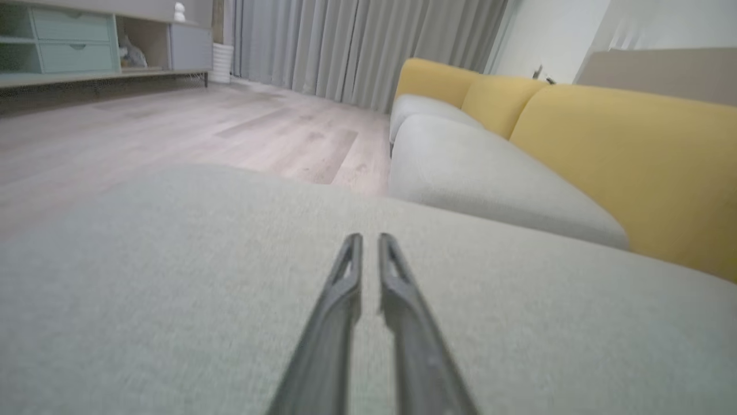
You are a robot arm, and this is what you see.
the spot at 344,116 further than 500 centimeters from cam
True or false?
false
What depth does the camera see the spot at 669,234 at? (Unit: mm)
617 millimeters
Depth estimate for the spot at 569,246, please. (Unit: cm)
40.0 centimeters
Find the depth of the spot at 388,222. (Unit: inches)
13.4 inches
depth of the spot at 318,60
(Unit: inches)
128.9 inches
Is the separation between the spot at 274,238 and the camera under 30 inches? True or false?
true
